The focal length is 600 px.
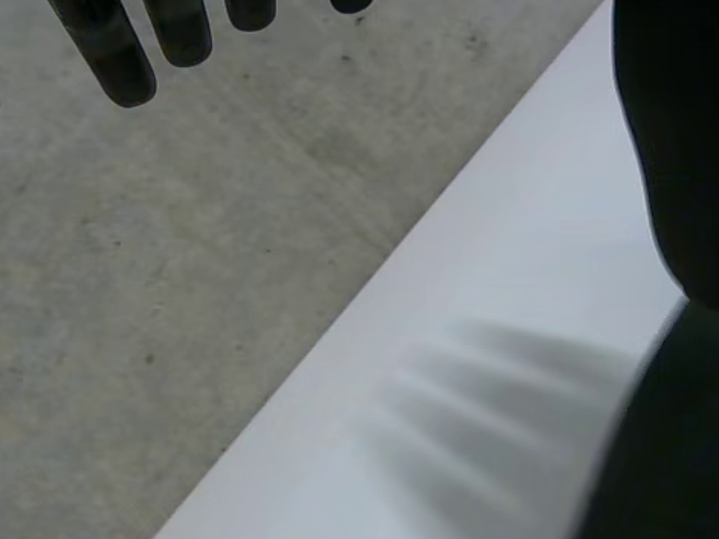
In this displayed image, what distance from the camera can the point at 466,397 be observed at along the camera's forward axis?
0.953 feet

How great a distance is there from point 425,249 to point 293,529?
240 millimetres

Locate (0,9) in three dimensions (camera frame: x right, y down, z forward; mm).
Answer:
(-276, -200, 451)

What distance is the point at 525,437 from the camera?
239 mm

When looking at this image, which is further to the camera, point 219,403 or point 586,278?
point 219,403

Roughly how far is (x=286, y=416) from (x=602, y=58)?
1.267ft

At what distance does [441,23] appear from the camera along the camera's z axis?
569 mm

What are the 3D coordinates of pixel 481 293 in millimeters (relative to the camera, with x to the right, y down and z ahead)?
(72, 14, 353)

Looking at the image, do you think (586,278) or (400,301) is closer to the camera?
(586,278)

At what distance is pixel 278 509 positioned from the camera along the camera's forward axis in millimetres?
361

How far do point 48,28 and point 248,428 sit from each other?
362 millimetres

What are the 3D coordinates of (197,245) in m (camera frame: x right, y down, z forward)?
(-0.136, -0.021, 0.505)

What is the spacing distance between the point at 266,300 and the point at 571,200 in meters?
0.279

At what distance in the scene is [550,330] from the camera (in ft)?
0.901

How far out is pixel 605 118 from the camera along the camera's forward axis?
39.4 centimetres

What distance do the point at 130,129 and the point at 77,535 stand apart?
327 mm

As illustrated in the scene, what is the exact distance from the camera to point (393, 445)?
0.311m

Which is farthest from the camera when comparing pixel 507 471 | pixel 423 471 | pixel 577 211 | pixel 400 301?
pixel 400 301

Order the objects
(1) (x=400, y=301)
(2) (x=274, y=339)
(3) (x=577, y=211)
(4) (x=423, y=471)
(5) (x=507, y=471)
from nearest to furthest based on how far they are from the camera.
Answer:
(5) (x=507, y=471)
(4) (x=423, y=471)
(3) (x=577, y=211)
(1) (x=400, y=301)
(2) (x=274, y=339)

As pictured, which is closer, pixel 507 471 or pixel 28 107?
pixel 507 471

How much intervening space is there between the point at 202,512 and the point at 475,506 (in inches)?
11.30

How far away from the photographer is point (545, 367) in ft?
0.850

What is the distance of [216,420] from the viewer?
1.687 ft
